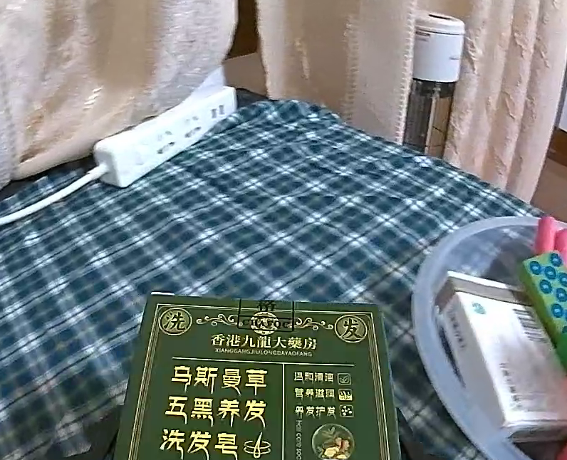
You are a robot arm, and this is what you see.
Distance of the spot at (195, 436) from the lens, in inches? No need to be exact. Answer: 3 inches.
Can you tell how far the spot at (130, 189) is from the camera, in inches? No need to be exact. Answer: 16 inches.
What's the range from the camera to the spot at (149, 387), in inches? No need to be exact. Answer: 4 inches.
